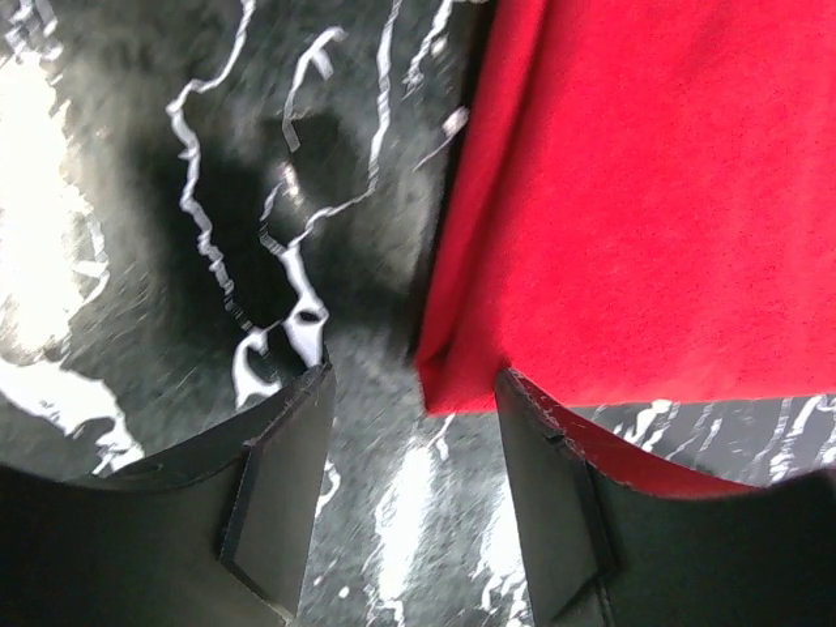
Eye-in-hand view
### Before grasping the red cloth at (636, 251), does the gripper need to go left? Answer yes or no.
no

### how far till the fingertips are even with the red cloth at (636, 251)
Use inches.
1.4 inches

